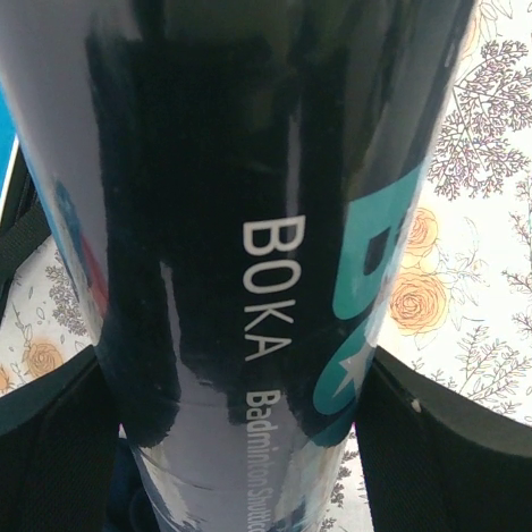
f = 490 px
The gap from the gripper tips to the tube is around 0.099 m.
